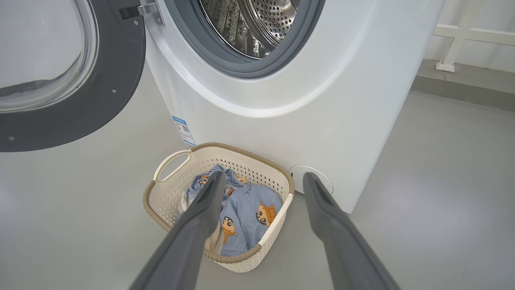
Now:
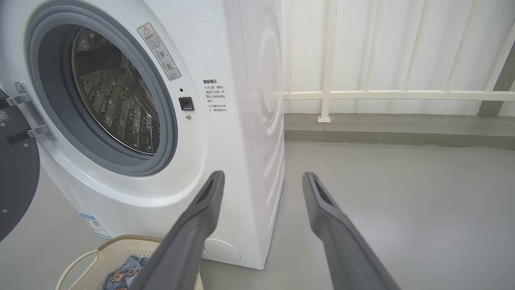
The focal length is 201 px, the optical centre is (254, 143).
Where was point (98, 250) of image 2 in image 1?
[191, 151]
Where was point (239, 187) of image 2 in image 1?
[383, 105]
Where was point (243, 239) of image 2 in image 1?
[347, 173]
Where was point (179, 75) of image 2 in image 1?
out of view
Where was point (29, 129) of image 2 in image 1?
[139, 4]
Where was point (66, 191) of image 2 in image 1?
[164, 87]
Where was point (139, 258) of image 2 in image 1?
[224, 169]
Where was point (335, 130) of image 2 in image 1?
[458, 82]
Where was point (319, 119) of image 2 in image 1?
[439, 65]
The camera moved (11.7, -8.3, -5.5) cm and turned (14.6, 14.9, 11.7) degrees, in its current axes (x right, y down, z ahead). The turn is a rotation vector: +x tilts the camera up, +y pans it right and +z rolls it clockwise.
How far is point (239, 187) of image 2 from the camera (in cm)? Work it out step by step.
In image 1: (383, 105)
Lens distortion: small
Without the rotation = (383, 105) rotated by (-14.6, -14.9, -11.7) degrees = (313, 141)
Shift in x = 313 - 239 = 74 px
Pixels from centre = 313 - 254 = 59 px
Depth = (focal length · move right - pixels from centre · move ahead) / shift = (201 · 11.7 - 59 · (-5.5)) / 74 = (2351.7 - (-324.5)) / 74 = 2676.2 / 74 = 36.2 cm
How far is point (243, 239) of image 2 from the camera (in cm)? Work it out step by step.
In image 1: (347, 173)
Lens distortion: small
Without the rotation = (347, 173) rotated by (-14.6, -14.9, -11.7) degrees = (302, 209)
Shift in x = 302 - 243 = 59 px
Pixels from centre = 302 - 254 = 48 px
Depth = (focal length · move right - pixels from centre · move ahead) / shift = (201 · 11.7 - 48 · (-5.5)) / 59 = (2351.7 - (-264)) / 59 = 2615.7 / 59 = 44.3 cm
